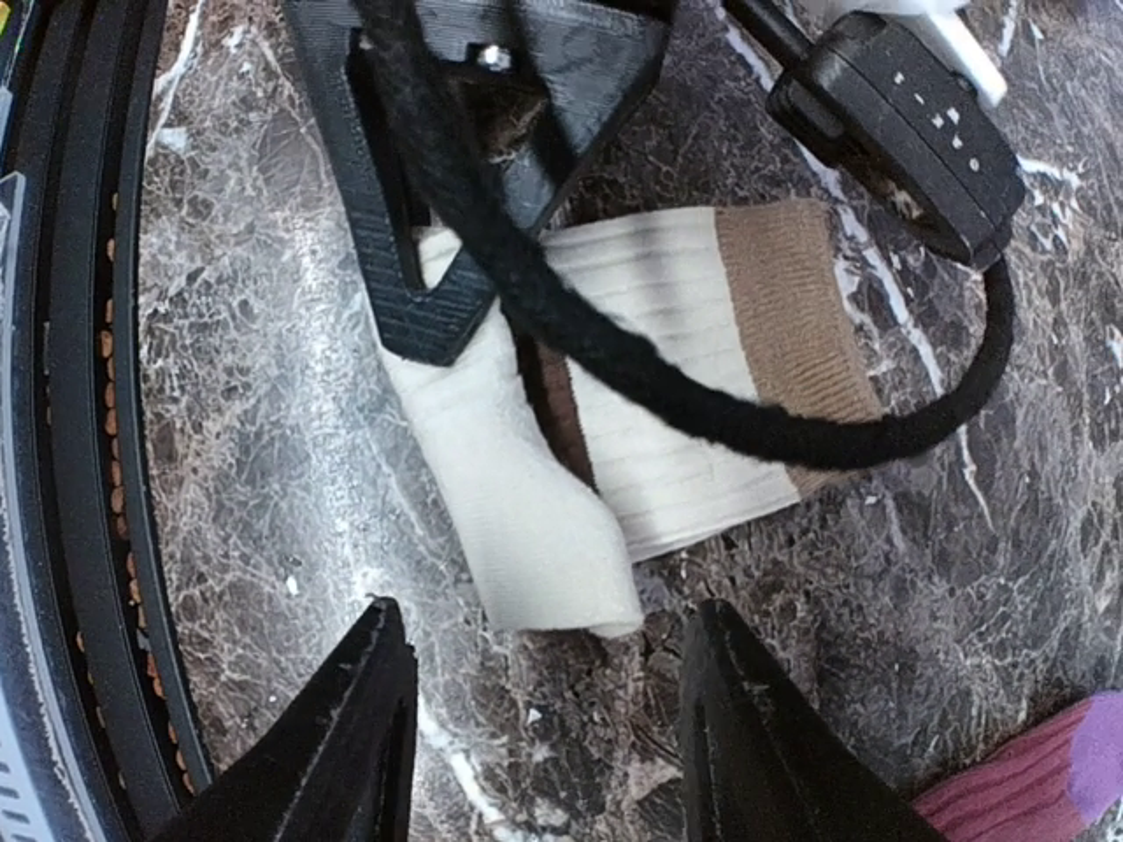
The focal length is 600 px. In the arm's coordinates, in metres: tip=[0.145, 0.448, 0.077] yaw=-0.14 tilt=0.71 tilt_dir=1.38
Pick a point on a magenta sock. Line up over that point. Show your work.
Magenta sock: pixel (985, 806)
Spot straight below the gripper: (545, 595)
Offset right in the image ~ 0.145 m
Offset up in the image ~ -0.089 m
Image right, in the arm's axes = (cos(yaw), sin(yaw)) = (cos(-0.14), sin(-0.14)) = (0.990, -0.140)
Image up, in the arm's axes = (-sin(yaw), cos(yaw)) = (0.140, 0.990)
Move = offset right * image right + offset up * image up = 0.145 * (0.990, -0.140) + (-0.089) * (0.140, 0.990) = (0.131, -0.108) m
New position = tip + move = (0.145, 0.448) + (0.131, -0.108) = (0.276, 0.340) m
Length of the move = sqrt(0.131**2 + (-0.108)**2) = 0.170 m
Lined up before moving (within 0.02 m)? 0.170 >= 0.02, so no
